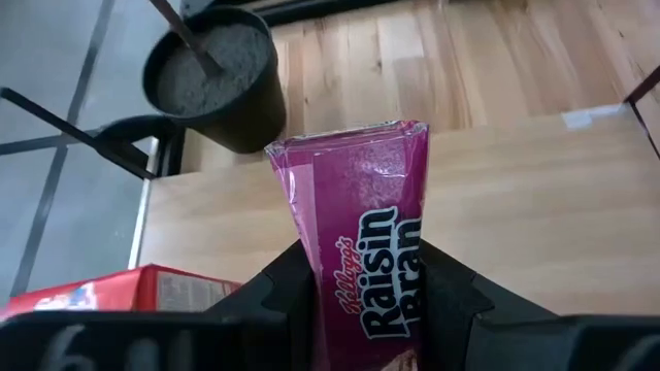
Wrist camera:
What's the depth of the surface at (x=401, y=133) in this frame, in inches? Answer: 2.9
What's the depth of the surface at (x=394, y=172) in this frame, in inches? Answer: 2.9
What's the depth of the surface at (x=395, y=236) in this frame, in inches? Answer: 3.0
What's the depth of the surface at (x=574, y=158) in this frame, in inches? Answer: 9.5
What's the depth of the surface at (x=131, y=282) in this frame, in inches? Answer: 5.5
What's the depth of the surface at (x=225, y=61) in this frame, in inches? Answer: 11.6
